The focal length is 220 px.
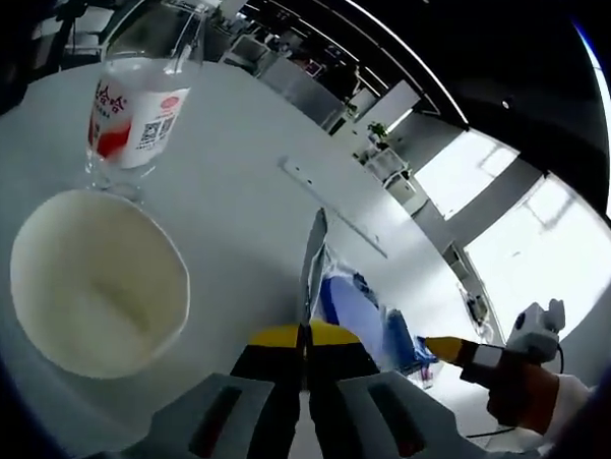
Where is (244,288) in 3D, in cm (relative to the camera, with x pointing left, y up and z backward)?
(5.2, -5.0, -17.2)

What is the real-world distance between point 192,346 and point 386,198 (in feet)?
2.849

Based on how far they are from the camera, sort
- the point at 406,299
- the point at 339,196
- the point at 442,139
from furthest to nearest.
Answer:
the point at 442,139 > the point at 339,196 > the point at 406,299

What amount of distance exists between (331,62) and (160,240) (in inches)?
132.57

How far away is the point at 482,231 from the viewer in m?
2.075

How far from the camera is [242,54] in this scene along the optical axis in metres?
1.940

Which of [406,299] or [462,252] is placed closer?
[406,299]

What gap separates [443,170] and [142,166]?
4.381 meters

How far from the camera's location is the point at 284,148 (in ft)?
1.397

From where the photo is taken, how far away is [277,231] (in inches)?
9.88

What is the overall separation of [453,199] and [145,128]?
146.37 inches

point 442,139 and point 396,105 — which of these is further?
point 396,105

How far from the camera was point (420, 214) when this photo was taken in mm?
1274

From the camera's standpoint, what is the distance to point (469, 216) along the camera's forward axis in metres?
2.374

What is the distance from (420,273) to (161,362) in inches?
25.50

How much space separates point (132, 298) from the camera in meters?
0.102

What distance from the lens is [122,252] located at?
0.369ft

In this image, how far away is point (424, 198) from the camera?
3.387 metres

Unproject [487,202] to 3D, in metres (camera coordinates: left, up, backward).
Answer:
(-2.539, 0.376, -2.178)

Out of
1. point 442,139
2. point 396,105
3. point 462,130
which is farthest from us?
point 396,105

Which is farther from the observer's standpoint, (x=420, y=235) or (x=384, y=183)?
(x=384, y=183)

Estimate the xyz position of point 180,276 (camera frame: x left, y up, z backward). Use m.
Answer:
(0.093, -0.035, -0.138)

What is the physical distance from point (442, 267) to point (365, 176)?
64.9cm
